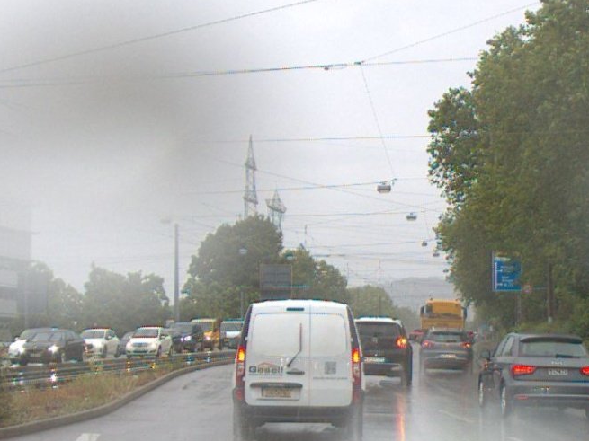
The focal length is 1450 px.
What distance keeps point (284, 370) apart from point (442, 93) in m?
60.1

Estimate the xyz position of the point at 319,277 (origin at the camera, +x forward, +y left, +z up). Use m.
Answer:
(18.56, -0.32, -0.70)

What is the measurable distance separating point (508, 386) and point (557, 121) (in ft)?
81.6

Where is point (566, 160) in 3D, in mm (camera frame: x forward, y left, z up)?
(51069, -9643, 2034)

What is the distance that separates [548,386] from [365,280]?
586 cm

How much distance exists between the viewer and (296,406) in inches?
724

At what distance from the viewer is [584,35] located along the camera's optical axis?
48.4 meters

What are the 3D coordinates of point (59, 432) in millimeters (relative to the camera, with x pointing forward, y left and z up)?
(19573, 3146, -2713)

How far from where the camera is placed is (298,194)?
18842mm

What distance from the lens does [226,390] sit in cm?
1837

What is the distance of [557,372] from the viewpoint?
2332 cm

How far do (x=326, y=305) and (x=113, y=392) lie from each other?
9.04 meters

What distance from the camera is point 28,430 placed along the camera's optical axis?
63.7ft

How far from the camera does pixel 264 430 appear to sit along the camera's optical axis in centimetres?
1836

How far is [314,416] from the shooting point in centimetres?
1845

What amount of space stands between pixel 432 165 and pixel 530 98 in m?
27.7

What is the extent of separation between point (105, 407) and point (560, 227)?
29868 mm

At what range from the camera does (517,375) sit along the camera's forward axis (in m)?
23.5
